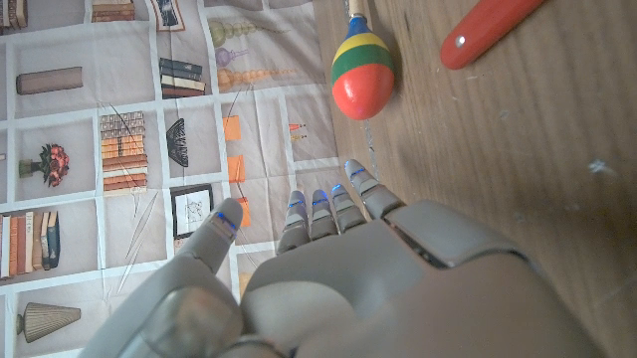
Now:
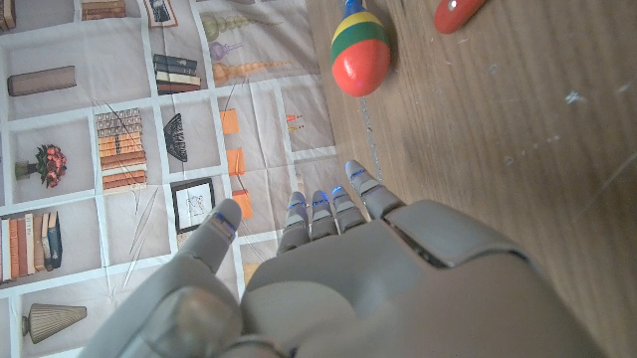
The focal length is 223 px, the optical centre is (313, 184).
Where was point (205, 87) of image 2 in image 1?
[209, 92]
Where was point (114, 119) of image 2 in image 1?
[118, 121]
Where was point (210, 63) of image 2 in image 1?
[215, 68]
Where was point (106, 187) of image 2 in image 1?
[106, 189]
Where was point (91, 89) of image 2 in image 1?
[97, 90]
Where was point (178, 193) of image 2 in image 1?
[178, 198]
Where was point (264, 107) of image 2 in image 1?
[267, 115]
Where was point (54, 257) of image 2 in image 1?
[52, 256]
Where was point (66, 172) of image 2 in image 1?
[68, 172]
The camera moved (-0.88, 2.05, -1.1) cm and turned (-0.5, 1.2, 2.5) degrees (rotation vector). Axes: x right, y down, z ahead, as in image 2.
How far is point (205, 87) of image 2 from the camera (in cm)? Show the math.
Same point in image 1: (209, 92)
Lens distortion: small, but non-square pixels can throw off triangulation
Depth by eye: about 54.9 cm
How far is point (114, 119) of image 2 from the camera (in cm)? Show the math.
Same point in image 1: (118, 121)
Lens distortion: small
With the camera's turn undone = (118, 121) rotated by (0.5, -1.2, -2.5) degrees = (106, 127)
Shift in x = 106 - 114 = -8 px, too small to triangulate
Depth by eye: about 53.3 cm
